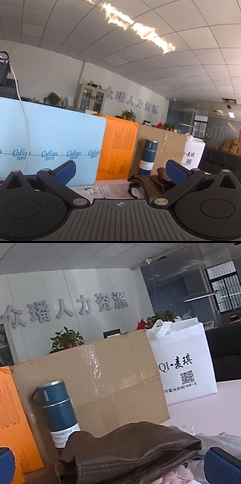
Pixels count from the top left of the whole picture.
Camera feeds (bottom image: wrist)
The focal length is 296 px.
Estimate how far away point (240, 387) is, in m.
0.906
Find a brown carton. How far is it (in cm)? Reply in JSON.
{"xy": [93, 385], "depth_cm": 73.7}
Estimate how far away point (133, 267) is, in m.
6.100
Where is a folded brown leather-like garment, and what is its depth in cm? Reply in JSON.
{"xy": [117, 467], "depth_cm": 35.2}
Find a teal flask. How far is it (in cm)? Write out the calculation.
Location: (58, 416)
Opposite edges: (46, 418), (73, 409)
Apparent size = sqrt((73 - 46)^2 + (418 - 409)^2) = 28 px
Physical size: about 6.1 cm
Depth = focal length * physical size / apparent size = 296 * 6.1 / 28 = 64.5 cm
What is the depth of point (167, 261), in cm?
586.1
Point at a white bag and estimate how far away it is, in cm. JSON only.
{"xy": [186, 361], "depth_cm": 92.5}
